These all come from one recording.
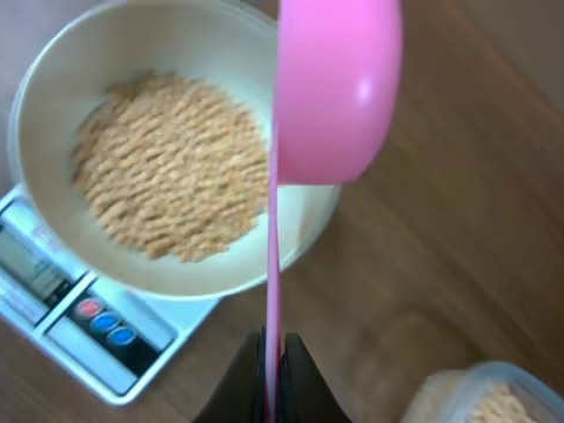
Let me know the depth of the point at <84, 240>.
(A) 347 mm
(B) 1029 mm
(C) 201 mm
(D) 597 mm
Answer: C
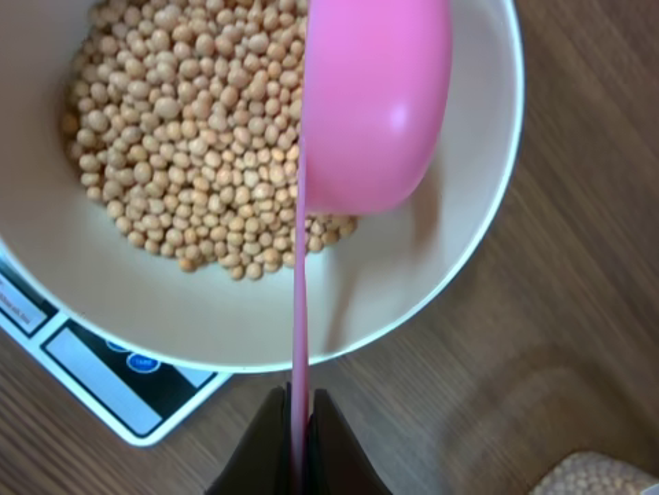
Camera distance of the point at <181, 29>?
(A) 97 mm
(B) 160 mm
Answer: B
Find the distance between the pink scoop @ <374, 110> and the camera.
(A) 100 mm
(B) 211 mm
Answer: A
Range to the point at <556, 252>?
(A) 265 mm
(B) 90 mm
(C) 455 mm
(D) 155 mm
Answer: A
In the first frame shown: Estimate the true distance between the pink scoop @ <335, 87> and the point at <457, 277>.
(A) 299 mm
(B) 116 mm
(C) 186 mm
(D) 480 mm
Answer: A
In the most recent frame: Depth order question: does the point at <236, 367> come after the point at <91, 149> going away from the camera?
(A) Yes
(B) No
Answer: B
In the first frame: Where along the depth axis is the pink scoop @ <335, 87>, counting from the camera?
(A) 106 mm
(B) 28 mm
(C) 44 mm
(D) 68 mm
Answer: A
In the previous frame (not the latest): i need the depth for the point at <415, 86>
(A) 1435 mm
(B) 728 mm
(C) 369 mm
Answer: C
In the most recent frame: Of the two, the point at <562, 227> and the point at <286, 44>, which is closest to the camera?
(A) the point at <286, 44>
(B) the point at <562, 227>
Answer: A
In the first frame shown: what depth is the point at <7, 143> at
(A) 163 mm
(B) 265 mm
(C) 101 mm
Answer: B
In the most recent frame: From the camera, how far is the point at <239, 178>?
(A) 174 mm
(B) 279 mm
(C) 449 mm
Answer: A
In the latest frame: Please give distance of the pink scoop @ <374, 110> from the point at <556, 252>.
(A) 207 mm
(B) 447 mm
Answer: A
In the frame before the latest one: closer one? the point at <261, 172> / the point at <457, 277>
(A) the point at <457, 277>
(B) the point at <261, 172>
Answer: B
